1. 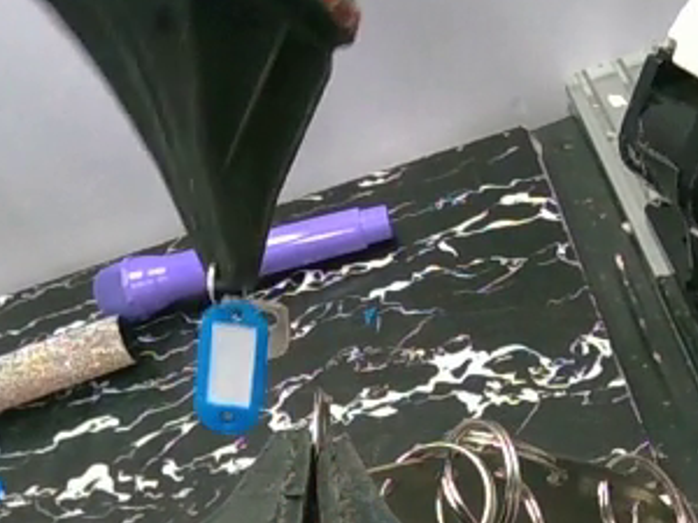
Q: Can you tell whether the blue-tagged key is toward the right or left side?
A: Left
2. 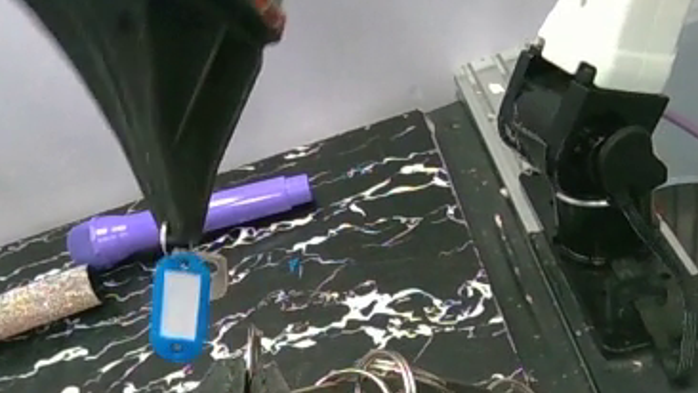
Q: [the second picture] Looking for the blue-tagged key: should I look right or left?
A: Left
